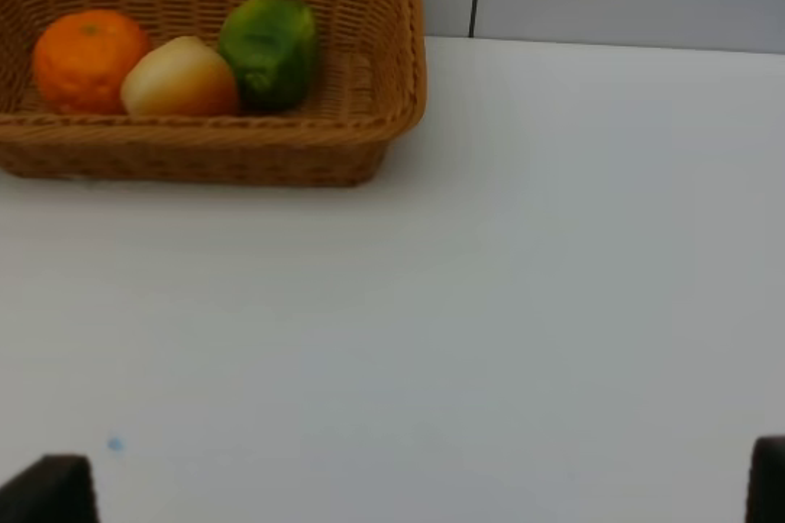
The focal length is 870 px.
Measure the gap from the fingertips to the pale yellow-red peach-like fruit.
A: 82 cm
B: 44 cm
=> B
